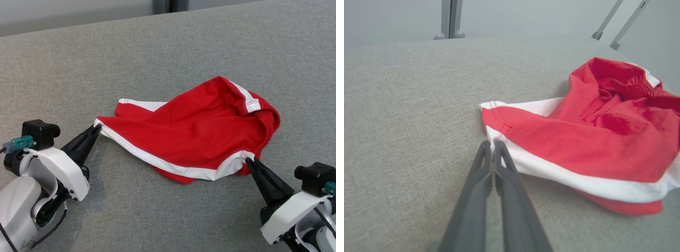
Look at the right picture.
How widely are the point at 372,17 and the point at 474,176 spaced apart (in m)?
0.54

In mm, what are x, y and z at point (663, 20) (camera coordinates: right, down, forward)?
(734, -514, 876)

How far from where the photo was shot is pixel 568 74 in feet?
1.00

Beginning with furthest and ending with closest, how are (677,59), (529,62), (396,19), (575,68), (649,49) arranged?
(649,49) → (677,59) → (396,19) → (575,68) → (529,62)

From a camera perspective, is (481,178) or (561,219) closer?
(481,178)

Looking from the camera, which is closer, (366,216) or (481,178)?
(481,178)

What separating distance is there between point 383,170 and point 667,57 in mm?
1214

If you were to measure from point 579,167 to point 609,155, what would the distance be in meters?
0.04

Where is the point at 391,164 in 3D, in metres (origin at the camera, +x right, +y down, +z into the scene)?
(-0.092, 0.029, 0.121)

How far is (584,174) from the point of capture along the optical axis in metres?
0.14

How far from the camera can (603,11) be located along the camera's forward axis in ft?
3.37

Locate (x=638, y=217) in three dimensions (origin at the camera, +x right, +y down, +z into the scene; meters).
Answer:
(0.128, 0.093, 0.177)

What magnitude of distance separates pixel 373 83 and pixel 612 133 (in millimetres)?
250

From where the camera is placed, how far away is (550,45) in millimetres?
389

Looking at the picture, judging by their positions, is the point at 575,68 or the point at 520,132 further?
the point at 575,68

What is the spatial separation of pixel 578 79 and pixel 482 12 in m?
0.51

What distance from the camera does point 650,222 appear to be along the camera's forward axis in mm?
181

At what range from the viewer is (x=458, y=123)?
0.541 ft

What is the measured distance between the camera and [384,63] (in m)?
0.19

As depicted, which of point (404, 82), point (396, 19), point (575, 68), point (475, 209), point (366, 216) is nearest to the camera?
point (475, 209)

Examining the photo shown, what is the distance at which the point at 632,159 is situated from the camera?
0.15 m

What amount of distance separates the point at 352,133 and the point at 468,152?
0.312 ft

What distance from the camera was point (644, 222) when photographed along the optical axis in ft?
0.58
